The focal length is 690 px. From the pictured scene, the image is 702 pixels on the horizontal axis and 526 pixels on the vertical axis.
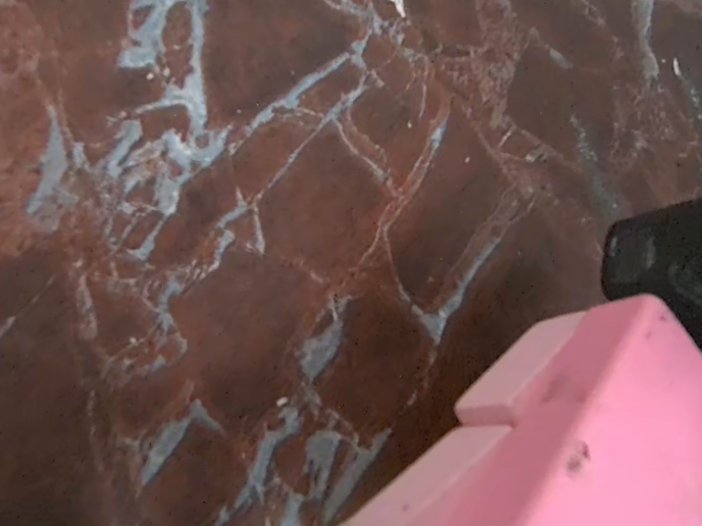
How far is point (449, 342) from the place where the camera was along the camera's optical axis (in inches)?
6.05

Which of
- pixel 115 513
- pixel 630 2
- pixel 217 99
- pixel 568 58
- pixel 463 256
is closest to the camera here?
pixel 115 513

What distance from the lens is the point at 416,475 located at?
117 mm

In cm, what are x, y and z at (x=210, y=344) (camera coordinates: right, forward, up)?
(-2.6, 12.6, -1.4)

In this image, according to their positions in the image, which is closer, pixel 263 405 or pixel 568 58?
pixel 263 405

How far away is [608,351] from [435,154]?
64 millimetres

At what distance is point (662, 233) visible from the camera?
0.14 m

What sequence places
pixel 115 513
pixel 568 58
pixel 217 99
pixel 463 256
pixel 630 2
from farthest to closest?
pixel 630 2, pixel 568 58, pixel 463 256, pixel 217 99, pixel 115 513

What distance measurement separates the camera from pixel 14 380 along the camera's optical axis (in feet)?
0.35

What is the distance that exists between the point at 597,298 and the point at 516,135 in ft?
0.14

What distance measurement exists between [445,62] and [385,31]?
0.058 feet

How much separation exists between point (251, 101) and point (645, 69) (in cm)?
13.2

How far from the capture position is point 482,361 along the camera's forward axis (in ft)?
0.52

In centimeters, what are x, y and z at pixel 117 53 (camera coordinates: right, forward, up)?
(-4.6, 12.9, 3.8)

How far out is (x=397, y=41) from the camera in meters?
0.17

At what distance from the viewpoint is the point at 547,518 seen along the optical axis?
0.325 feet

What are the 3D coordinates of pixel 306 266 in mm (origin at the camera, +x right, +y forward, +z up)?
(-10, 140, 0)

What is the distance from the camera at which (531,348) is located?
5.28 inches

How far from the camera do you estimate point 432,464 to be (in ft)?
0.39

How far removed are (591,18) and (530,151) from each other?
0.05 meters

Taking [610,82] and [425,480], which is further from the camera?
[610,82]

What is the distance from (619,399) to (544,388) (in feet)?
0.04
